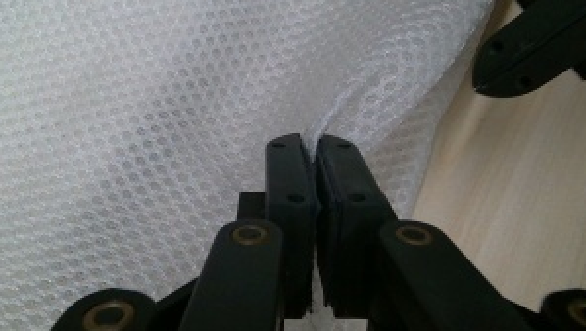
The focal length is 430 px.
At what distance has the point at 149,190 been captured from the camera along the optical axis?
111 millimetres

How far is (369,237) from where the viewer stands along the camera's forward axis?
0.253 feet

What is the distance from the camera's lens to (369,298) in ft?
0.258

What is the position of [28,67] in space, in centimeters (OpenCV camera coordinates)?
(-7.4, -2.7, 11.5)

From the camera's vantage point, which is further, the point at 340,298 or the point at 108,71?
the point at 108,71

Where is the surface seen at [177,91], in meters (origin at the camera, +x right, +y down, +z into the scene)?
(-0.033, -0.021, 0.119)

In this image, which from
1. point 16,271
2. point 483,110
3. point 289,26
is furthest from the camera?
point 483,110

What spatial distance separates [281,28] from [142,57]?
0.136 feet

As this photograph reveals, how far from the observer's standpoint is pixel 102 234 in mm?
105

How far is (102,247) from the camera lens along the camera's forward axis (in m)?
0.104

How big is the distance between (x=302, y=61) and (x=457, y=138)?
0.061 metres

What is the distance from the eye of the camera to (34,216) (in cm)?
10.5

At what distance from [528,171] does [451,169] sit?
27mm

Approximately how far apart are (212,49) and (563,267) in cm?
13.0

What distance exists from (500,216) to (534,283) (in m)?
0.023

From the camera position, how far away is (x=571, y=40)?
9.6 centimetres

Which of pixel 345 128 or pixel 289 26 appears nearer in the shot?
pixel 345 128

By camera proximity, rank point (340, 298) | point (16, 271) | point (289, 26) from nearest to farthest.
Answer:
1. point (340, 298)
2. point (16, 271)
3. point (289, 26)

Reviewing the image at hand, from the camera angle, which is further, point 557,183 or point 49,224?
point 557,183

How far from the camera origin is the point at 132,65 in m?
0.118

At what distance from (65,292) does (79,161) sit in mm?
34

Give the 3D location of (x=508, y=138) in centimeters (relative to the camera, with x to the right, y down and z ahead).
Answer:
(7.3, -0.9, 14.7)

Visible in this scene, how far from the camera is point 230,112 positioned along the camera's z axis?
0.398 feet
